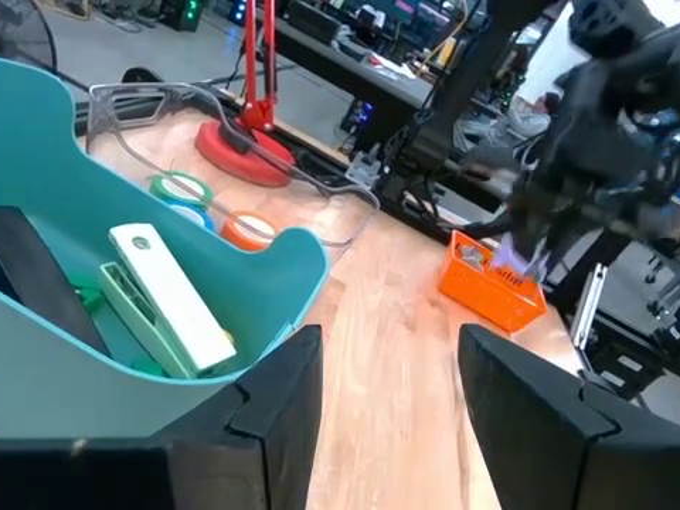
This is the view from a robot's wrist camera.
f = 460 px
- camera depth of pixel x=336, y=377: 40.0cm
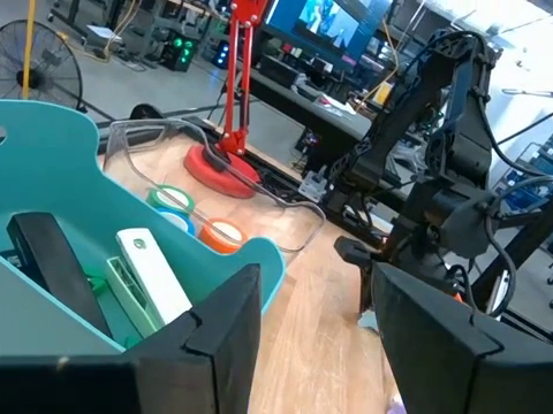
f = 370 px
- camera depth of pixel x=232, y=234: 50.3cm
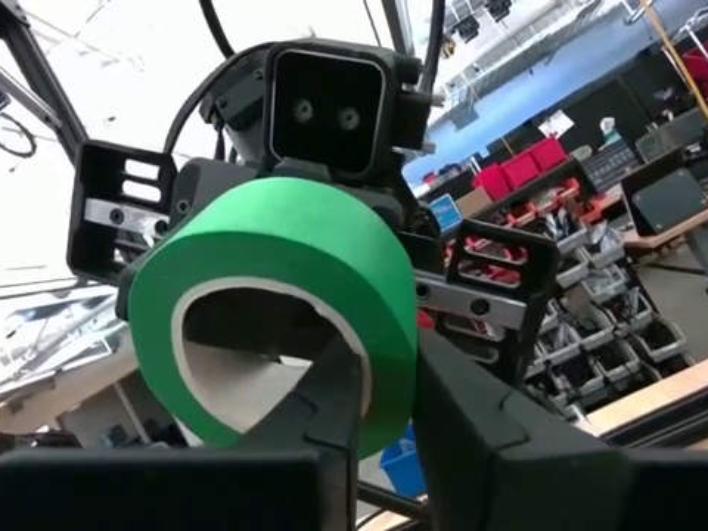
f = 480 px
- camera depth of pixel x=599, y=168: 390.2cm
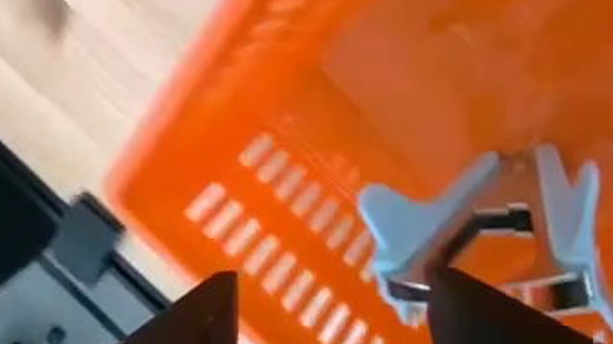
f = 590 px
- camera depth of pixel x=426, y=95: 16.2cm
